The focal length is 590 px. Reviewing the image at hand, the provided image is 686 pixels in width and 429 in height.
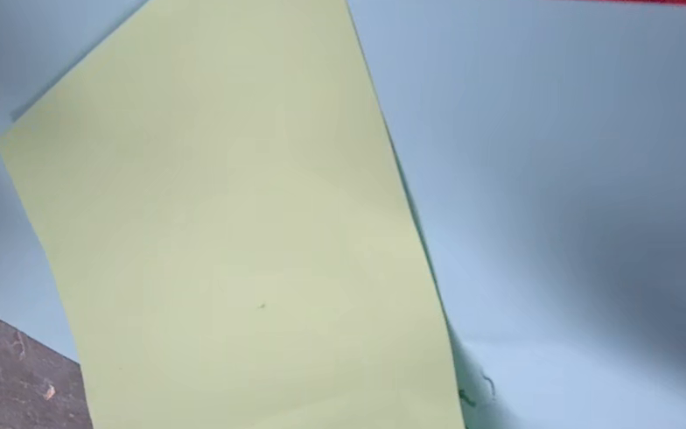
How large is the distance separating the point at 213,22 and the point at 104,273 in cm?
9.1

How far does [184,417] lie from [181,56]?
109 millimetres

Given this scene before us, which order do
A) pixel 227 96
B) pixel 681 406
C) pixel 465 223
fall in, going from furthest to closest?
pixel 227 96, pixel 465 223, pixel 681 406

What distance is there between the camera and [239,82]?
175 millimetres

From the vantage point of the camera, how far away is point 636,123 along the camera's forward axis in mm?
127

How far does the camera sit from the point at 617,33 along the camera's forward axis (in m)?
0.128

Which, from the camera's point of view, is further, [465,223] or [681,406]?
[465,223]

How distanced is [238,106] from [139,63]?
43 millimetres

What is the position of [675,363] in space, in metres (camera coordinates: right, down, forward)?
(0.068, 0.029, 0.123)

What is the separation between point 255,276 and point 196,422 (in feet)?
0.183

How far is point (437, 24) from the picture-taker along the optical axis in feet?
0.482

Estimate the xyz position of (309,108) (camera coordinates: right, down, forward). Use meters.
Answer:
(-0.010, -0.026, 0.164)

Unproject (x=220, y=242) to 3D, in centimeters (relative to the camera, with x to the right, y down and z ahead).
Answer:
(-3.9, 0.8, 18.1)

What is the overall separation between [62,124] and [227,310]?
0.312 ft

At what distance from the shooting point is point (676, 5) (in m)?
0.124

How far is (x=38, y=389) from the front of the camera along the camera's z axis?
0.235 meters

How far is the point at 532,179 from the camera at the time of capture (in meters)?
0.136

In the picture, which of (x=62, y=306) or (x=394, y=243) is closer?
(x=394, y=243)

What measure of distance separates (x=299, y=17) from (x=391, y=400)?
98 millimetres

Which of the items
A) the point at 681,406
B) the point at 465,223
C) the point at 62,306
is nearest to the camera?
the point at 681,406

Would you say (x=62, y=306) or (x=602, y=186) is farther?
(x=62, y=306)

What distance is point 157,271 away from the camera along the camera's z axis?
0.639ft

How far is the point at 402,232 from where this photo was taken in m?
0.152
